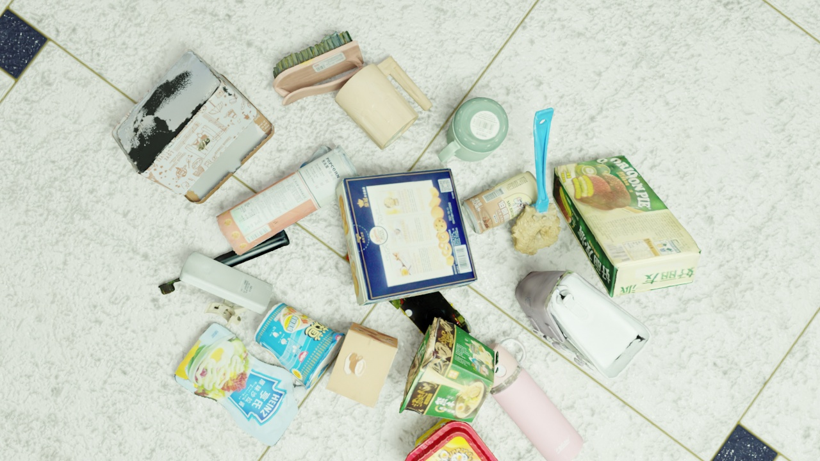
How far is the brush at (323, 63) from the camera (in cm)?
90.4
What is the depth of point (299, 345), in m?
0.835
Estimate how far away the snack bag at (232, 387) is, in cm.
90.4
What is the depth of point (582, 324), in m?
0.789
